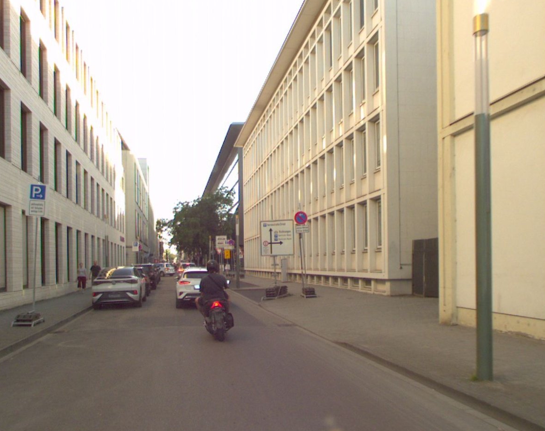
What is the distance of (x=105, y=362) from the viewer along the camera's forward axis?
22.8 feet

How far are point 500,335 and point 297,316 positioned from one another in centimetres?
622

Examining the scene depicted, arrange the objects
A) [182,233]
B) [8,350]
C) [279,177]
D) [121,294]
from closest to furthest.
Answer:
[8,350] < [121,294] < [279,177] < [182,233]

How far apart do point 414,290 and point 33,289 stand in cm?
1502

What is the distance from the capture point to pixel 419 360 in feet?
22.4

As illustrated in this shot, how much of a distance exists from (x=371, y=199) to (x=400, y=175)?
70.3 inches

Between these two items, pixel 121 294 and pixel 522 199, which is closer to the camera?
pixel 522 199

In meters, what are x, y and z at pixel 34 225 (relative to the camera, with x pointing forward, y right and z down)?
(17.63, -9.81, 0.37)

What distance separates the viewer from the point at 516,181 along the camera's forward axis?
8.69 meters

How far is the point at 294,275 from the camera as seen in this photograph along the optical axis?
104 feet

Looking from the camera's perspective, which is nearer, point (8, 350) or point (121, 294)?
point (8, 350)

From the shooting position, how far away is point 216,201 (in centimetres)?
6574

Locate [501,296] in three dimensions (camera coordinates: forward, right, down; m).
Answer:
(8.87, 4.28, 1.55)

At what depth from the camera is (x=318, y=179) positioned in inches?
1020

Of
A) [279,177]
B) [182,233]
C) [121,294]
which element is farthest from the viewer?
[182,233]

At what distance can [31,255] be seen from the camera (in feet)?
56.4

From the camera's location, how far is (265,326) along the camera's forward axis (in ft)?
38.2

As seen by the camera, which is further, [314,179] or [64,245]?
[314,179]

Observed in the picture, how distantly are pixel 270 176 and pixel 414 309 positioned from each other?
1047 inches

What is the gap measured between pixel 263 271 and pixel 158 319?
28972 millimetres

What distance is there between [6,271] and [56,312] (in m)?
2.68

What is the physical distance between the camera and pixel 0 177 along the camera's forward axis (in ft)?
47.3

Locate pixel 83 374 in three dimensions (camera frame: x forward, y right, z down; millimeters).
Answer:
(6260, -2828, 2334)
